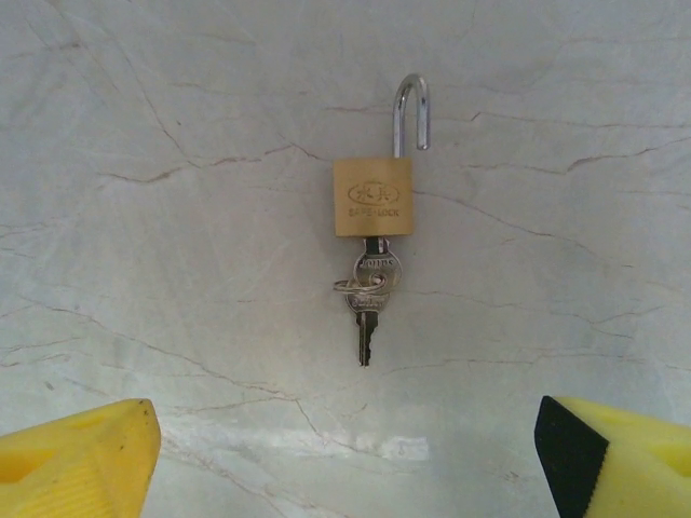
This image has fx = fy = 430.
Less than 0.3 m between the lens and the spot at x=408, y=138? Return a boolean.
True
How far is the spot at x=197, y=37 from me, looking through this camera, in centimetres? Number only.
14.2
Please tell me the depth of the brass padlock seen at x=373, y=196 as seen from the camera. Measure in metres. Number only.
0.131
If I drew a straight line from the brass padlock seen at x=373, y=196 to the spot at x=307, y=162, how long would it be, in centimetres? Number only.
2.7
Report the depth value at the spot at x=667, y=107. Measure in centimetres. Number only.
13.5
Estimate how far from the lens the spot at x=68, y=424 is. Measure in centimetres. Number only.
7.8
